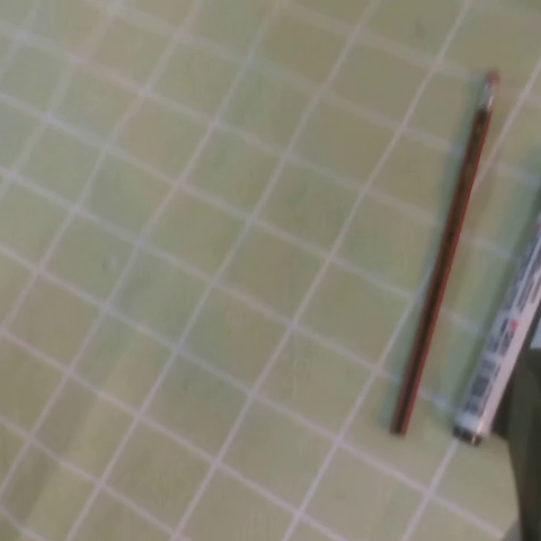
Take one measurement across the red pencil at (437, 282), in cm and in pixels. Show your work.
Actual size ~ 18.6 cm
Edges: (397, 432), (494, 72)
Apparent size = sqrt((494 - 397)**2 + (432 - 72)**2) = 373 px
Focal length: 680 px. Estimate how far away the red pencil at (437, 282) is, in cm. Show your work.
Depth = focal length * actual size / apparent size = 680 * 18.6 / 373 = 33.9 cm
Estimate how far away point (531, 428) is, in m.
0.10
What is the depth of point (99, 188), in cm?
38.1
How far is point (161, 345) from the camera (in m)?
0.35
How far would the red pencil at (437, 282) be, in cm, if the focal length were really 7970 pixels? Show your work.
Depth = focal length * actual size / apparent size = 7970 * 18.6 / 373 = 397.4 cm
